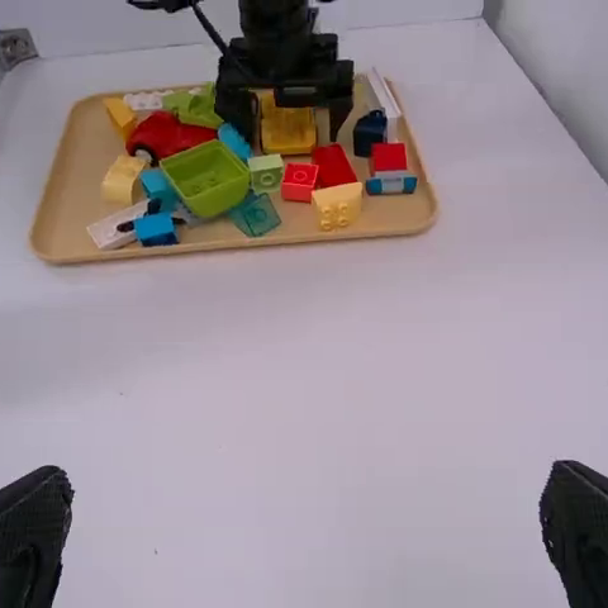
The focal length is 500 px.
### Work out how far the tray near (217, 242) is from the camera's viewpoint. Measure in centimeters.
44.2 cm.

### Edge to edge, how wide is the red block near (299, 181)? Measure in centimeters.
3.3 cm.

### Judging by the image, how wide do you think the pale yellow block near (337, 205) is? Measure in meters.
0.041 m.

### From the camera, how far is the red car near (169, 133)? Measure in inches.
20.1 in.

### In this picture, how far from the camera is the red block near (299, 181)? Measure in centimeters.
46.9 cm.

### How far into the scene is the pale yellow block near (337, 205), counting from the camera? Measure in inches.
17.5 in.

